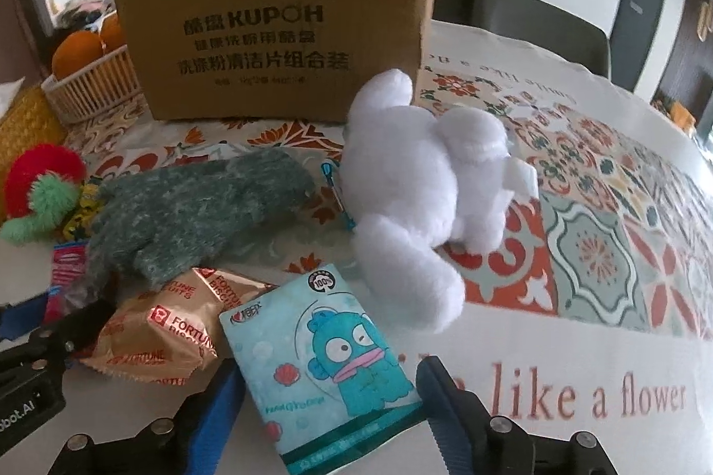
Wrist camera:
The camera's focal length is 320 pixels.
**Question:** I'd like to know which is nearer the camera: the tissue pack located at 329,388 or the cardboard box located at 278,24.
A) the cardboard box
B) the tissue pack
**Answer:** B

